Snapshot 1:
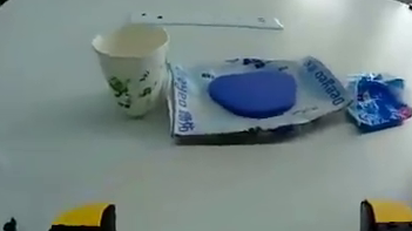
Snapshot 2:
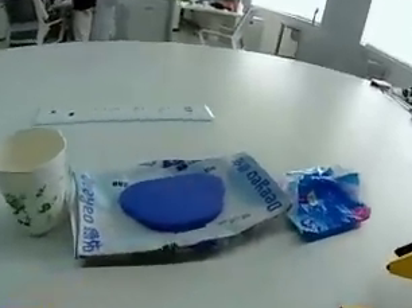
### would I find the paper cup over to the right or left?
Left

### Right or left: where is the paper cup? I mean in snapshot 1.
Left

